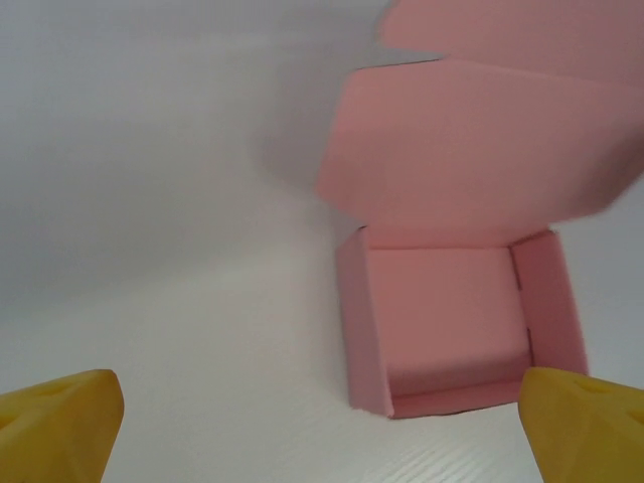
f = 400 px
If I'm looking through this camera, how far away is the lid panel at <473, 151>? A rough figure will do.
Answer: 20 cm or so.
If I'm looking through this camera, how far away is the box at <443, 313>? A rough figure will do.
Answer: 28 cm or so.
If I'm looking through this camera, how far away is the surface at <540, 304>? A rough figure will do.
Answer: 28 cm or so.
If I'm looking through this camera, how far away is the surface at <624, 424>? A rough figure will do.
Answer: 7 cm or so.
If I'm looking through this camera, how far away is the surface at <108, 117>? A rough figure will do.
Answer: 24 cm or so.
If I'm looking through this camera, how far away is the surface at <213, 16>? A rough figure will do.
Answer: 28 cm or so.
